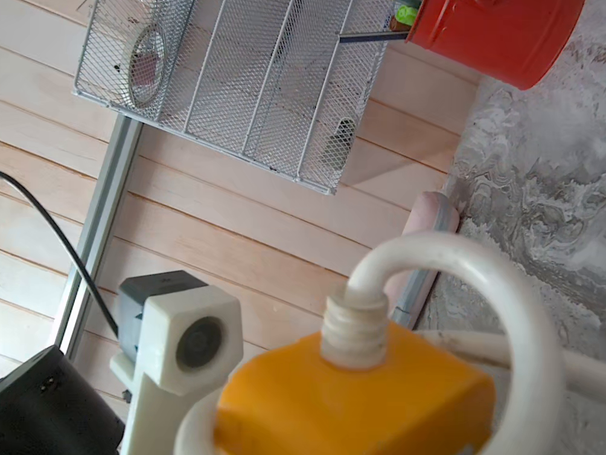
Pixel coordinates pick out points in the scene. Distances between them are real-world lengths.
the spot at pixel (x=149, y=171)–the spot at pixel (x=591, y=41) distance	54 centimeters.
camera range to the spot at pixel (x=277, y=235)	60 centimeters.
viewer distance to the spot at pixel (x=591, y=41)	25 centimeters.
the spot at pixel (x=113, y=172) depth estimate	59 centimeters.
range to the spot at pixel (x=12, y=321)	64 centimeters.
the spot at pixel (x=149, y=171) depth value	61 centimeters.
depth at the spot at pixel (x=375, y=185)	58 centimeters.
the spot at pixel (x=50, y=324) depth from viewpoint	64 centimeters.
